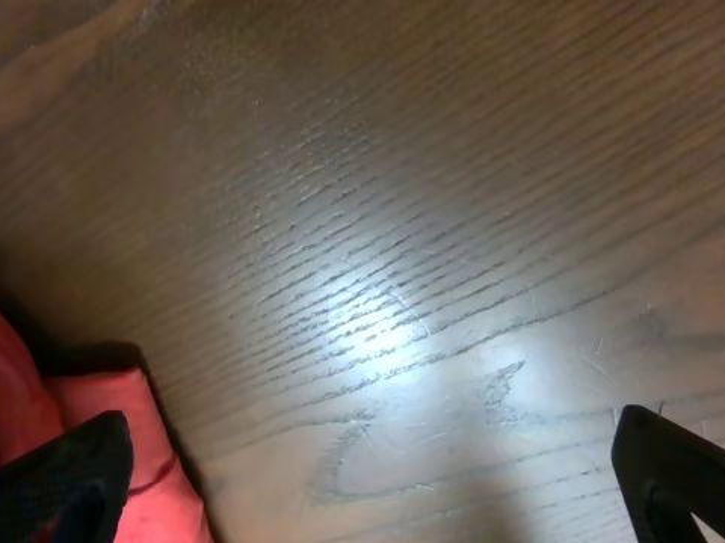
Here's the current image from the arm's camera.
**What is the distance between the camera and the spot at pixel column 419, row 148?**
17.3 cm

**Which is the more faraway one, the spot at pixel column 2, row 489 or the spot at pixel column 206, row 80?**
the spot at pixel column 206, row 80

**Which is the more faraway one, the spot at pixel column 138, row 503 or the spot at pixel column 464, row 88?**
the spot at pixel column 138, row 503

